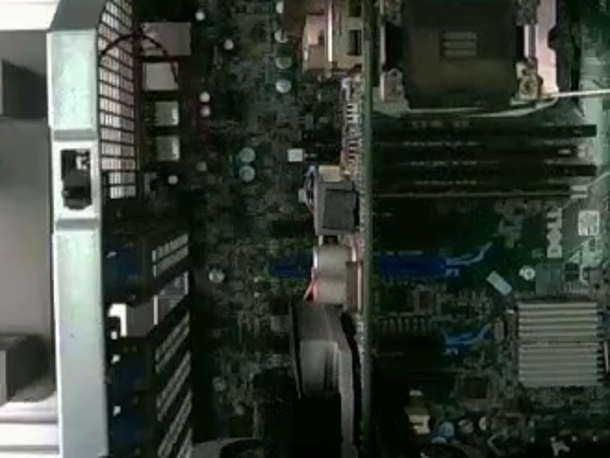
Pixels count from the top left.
[INFO] the spot at <36, 154> distance from lens: 40 centimetres.
[INFO] the spot at <471, 269> distance from lens: 39 centimetres.
[INFO] the spot at <266, 229> distance from lens: 39 centimetres.
[INFO] the spot at <101, 369> distance from lens: 24 centimetres.
[INFO] the spot at <190, 405> distance from lens: 38 centimetres.
